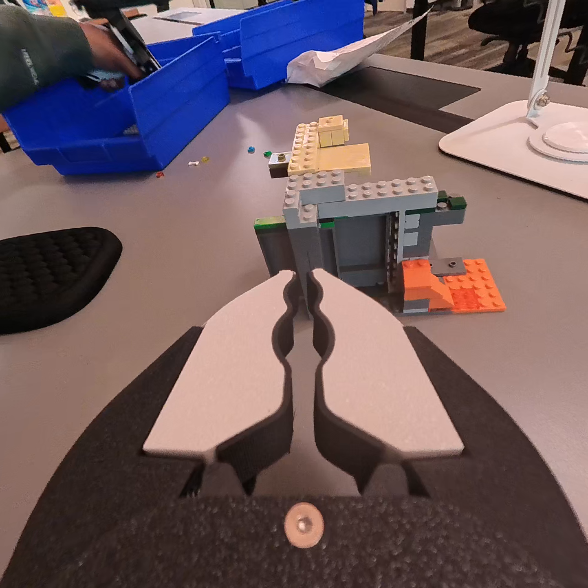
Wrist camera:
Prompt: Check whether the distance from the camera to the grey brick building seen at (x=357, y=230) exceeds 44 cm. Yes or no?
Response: no

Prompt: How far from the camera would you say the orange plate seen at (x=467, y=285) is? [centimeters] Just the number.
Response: 22.2

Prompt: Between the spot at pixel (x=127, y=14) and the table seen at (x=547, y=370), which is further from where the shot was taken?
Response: spot at pixel (x=127, y=14)

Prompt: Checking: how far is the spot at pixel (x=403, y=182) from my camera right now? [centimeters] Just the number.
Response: 18.1

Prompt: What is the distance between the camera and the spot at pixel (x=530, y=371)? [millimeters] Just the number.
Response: 179

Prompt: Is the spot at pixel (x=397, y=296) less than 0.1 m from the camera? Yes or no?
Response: no

